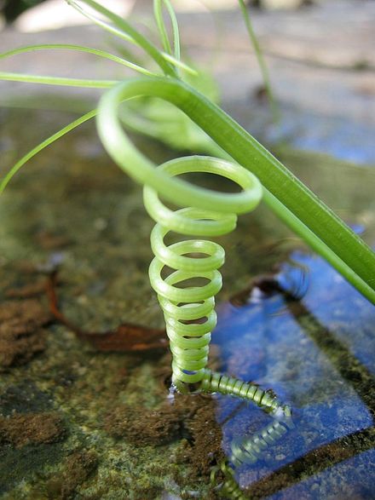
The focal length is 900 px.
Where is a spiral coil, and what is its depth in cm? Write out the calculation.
Position in the image: (189, 265)
Edges: (179, 387), (203, 158)
Apparent size = sqrt((203 - 179)**2 + (387 - 158)**2) = 230 px
True size ~ 3.8 cm
Distance = focal length * true size / apparent size = 900 * 3.8 / 230 = 14.9 cm
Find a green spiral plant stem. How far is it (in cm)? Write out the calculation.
Position in the image: (244, 392)
Edges: (203, 376), (291, 411)
Apparent size = sqrt((291 - 203)**2 + (411 - 376)**2) = 95 px
True size ~ 1.7 cm
Distance = focal length * true size / apparent size = 900 * 1.7 / 95 = 16.1 cm
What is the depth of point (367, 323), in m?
0.18
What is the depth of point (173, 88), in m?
0.14
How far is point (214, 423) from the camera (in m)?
0.15
